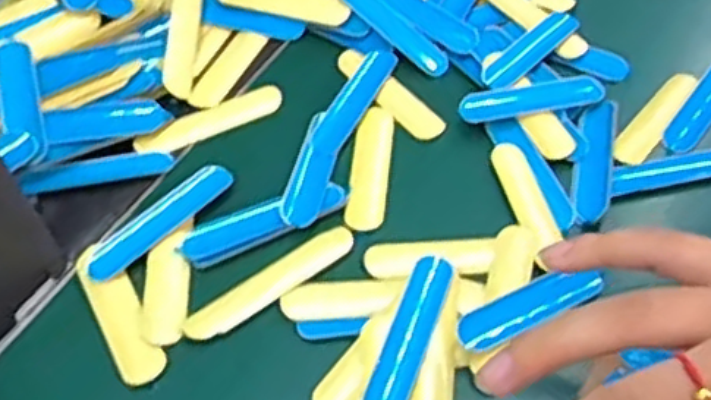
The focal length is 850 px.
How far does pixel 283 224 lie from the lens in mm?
328

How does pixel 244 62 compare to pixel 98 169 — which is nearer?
pixel 98 169

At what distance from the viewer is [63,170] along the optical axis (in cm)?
35.1

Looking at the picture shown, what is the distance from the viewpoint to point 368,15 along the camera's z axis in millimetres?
386

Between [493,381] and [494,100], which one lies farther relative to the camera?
[494,100]

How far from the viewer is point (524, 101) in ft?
1.167

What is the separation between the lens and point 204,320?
310mm

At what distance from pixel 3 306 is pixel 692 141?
0.894 feet

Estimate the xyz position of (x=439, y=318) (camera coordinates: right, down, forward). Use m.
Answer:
(0.030, 0.042, 0.301)

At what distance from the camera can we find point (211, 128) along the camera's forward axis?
364 millimetres

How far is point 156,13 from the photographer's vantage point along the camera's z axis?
388mm

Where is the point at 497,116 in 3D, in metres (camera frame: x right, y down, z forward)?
(0.060, -0.035, 0.354)

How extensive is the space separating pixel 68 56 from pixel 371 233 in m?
0.153

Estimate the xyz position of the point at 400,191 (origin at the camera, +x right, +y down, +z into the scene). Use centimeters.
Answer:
(1.9, -0.4, 34.0)

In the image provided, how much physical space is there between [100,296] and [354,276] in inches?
3.58

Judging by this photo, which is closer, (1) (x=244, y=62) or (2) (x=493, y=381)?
(2) (x=493, y=381)

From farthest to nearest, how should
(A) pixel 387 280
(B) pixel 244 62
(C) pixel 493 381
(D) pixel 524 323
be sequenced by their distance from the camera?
(B) pixel 244 62
(A) pixel 387 280
(D) pixel 524 323
(C) pixel 493 381

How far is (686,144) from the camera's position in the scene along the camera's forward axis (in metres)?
0.350

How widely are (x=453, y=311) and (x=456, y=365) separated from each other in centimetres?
2.0

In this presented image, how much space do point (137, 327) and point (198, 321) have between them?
0.021 metres

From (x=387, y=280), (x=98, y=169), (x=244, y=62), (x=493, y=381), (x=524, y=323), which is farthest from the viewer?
(x=244, y=62)

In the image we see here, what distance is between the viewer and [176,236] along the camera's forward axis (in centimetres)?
33.5

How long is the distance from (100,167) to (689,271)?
9.09 inches
